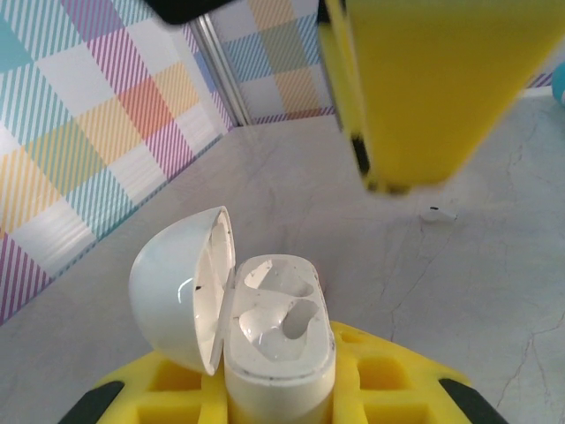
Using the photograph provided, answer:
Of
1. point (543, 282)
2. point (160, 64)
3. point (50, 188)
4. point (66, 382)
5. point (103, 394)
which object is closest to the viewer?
point (103, 394)

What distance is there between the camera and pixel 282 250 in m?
0.367

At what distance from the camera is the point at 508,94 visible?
0.060 m

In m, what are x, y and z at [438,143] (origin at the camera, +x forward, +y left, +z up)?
(0.071, -0.033, 0.014)

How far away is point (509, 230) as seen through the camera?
0.937 feet

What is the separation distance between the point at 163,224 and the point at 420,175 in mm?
476

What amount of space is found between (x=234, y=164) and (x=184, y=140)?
0.570 ft

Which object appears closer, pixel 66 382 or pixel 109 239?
pixel 66 382

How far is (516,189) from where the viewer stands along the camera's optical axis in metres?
0.321

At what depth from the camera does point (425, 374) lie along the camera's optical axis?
6.2cm

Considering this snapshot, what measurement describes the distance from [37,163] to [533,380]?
0.601 meters

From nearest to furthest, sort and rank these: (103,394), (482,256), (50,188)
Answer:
(103,394)
(482,256)
(50,188)

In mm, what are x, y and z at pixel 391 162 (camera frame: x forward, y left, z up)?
(77, -25, 11)

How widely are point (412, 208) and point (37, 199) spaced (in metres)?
0.506

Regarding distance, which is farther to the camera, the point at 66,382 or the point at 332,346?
the point at 66,382

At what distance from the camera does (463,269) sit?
0.270m

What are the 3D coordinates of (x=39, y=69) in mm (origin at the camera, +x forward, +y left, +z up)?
(496, 345, 208)

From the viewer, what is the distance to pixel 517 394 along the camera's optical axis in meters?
0.192

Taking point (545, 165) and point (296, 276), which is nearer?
point (296, 276)

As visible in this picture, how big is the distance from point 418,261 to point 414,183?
23.4cm

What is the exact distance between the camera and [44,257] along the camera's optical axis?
505 millimetres

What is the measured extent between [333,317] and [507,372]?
118 mm

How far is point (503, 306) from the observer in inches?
9.25
